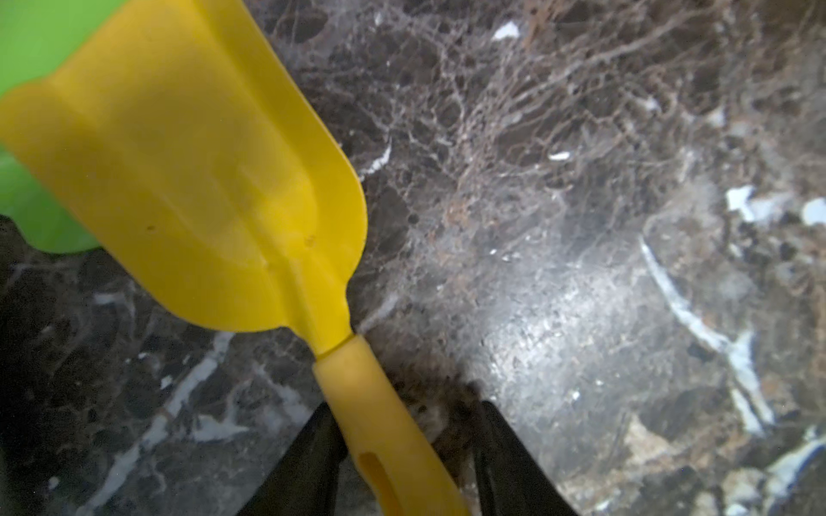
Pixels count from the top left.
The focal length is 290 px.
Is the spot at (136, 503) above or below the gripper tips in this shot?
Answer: below
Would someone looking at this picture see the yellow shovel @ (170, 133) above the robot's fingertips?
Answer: yes
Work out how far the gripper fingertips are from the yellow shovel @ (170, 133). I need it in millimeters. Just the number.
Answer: 109
